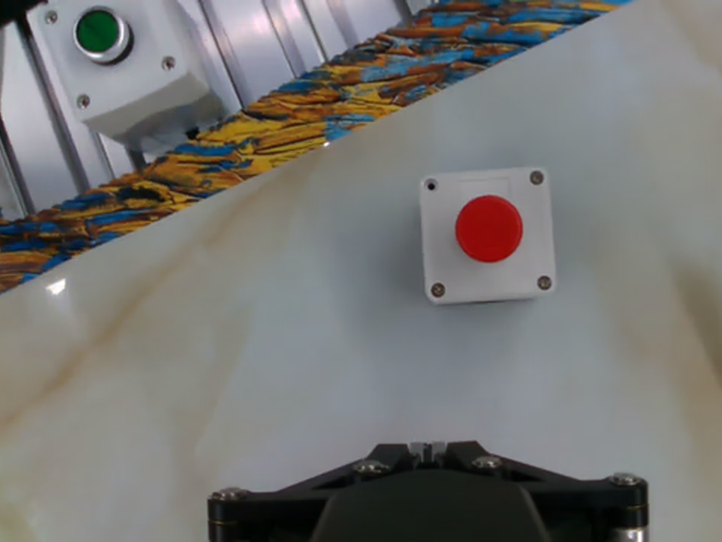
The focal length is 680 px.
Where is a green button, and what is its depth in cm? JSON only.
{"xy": [98, 27], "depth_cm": 37.3}
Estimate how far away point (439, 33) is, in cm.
45.1
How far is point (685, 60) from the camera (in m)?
0.44
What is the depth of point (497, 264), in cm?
37.0
